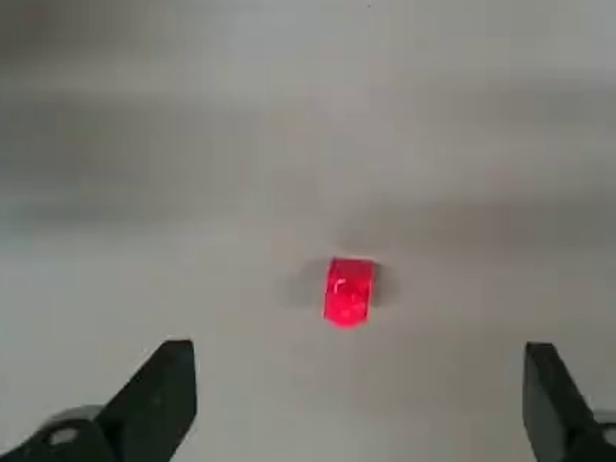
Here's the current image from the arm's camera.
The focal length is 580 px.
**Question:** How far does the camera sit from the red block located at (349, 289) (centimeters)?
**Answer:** Estimated at 40 centimeters.

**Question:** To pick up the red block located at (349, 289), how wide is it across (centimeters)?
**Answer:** My estimate is 3 centimeters.

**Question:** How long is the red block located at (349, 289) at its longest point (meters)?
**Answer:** I make the red block located at (349, 289) about 0.05 meters.

